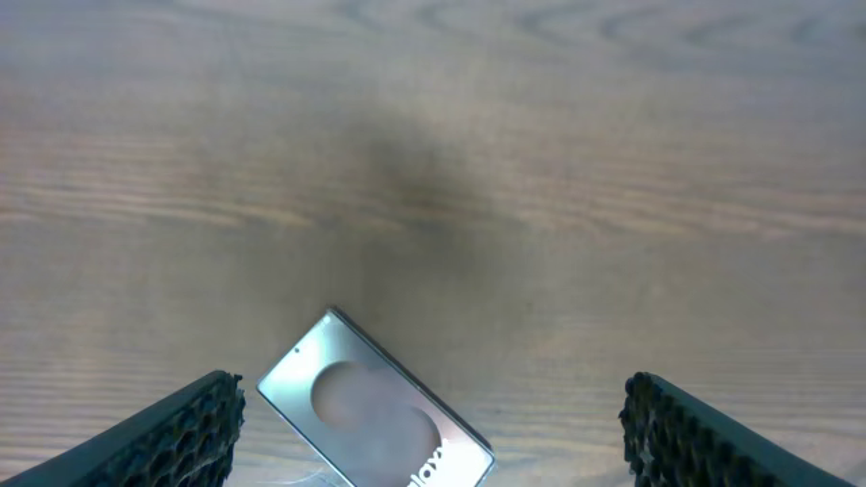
(1) Tell me the horizontal and vertical moves to align the end effector with the phone.
A. right: 3.4 centimetres, up: 18.1 centimetres
B. left: 3.4 centimetres, down: 18.1 centimetres
C. left: 3.4 centimetres, up: 18.1 centimetres
D. right: 3.4 centimetres, down: 18.1 centimetres
Solution: B
(2) depth of the phone
A. 30.6 centimetres
B. 8.5 centimetres
C. 16.1 centimetres
D. 58.0 centimetres
Solution: A
